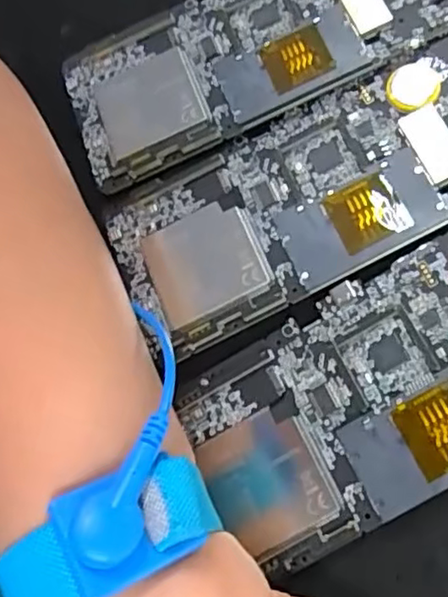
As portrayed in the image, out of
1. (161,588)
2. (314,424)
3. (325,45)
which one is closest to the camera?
(161,588)

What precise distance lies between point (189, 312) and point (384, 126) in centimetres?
10.0

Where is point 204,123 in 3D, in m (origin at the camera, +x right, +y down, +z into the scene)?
(-0.007, -0.069, 0.247)

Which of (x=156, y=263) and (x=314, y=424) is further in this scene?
(x=156, y=263)

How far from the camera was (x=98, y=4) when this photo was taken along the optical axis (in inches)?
11.14

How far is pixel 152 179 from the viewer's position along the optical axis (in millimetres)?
253

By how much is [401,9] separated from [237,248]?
114 millimetres

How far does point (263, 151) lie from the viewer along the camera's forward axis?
0.243 m

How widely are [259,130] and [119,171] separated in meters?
0.057

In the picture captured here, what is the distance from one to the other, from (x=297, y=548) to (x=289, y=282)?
88 millimetres

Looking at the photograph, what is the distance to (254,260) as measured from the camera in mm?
230

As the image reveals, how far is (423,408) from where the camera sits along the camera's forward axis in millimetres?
202

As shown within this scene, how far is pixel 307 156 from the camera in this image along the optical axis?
0.237 metres

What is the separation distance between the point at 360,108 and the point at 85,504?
0.165 m

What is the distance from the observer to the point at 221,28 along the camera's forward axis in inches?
10.19

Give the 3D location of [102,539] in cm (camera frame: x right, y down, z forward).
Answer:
(-2.8, 5.7, 16.1)

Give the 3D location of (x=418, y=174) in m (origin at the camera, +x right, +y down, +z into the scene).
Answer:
(0.070, -0.045, 0.218)

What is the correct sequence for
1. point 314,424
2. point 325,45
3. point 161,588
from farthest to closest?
point 325,45, point 314,424, point 161,588

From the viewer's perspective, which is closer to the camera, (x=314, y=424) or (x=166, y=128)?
(x=314, y=424)

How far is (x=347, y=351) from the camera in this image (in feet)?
0.712

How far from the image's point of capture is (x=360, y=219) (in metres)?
0.221

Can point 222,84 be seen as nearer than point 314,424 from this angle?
No

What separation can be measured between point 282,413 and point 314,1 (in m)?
0.163
